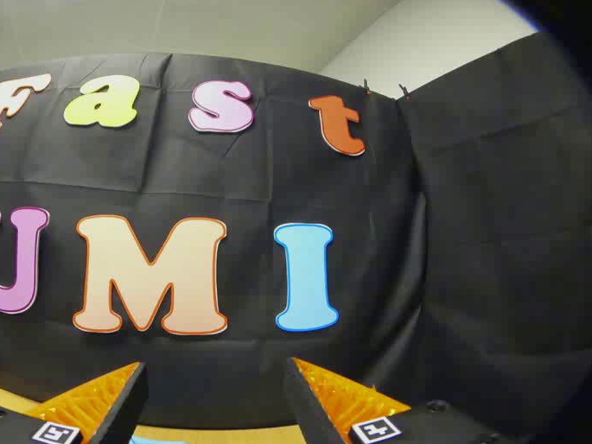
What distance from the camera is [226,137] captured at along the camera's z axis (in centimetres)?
76.4

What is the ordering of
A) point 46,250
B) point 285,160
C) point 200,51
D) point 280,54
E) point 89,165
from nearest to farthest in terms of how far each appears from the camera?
point 46,250, point 89,165, point 285,160, point 200,51, point 280,54

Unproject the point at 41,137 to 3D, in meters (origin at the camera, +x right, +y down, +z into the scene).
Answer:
(-0.649, -0.286, 0.468)

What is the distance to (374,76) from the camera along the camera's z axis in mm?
1652

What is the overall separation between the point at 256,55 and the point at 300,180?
84.14 inches

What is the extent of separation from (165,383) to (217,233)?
1.419 feet

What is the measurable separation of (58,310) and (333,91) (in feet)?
4.267

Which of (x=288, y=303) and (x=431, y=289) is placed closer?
(x=288, y=303)

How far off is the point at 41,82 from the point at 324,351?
1270mm

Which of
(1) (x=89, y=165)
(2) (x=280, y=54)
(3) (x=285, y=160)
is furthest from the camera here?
(2) (x=280, y=54)

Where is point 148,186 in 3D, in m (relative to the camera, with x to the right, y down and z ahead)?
(-0.363, -0.109, 0.614)

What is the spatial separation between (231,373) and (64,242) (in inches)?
20.89

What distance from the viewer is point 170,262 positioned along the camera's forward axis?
557 mm

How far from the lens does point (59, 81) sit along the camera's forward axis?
0.522 meters

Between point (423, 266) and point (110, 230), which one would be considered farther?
point (423, 266)

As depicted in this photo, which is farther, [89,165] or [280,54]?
[280,54]

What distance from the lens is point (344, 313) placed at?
695mm

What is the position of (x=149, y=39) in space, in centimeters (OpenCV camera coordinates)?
(-95.0, -164.6, 145.1)

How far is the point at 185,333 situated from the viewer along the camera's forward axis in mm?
522

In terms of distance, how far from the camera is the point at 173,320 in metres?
0.520

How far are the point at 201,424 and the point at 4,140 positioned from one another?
1038mm

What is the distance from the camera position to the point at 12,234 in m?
0.387

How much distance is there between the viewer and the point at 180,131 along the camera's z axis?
27.83 inches
